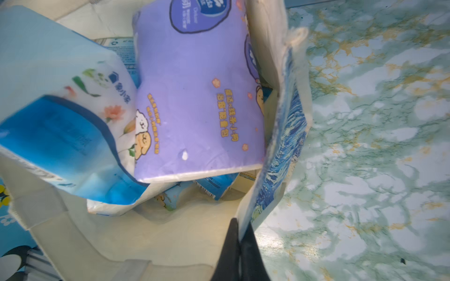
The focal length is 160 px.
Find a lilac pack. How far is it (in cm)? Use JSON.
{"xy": [200, 108], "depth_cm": 9.3}
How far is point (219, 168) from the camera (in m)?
0.089
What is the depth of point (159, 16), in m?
0.111
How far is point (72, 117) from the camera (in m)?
0.090
